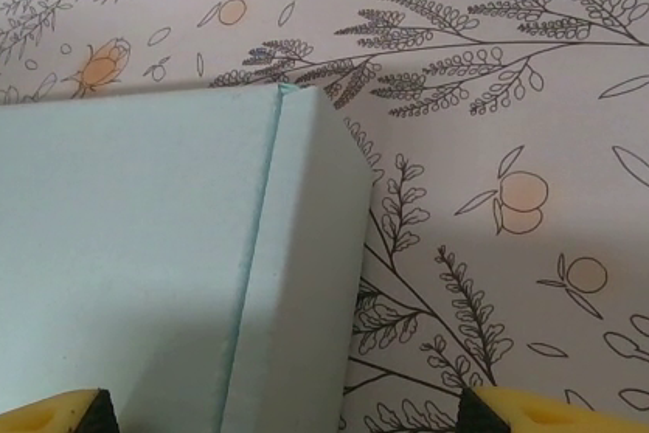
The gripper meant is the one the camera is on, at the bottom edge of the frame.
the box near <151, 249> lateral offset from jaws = left: 2.4 cm
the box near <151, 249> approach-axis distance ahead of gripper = 2.3 cm
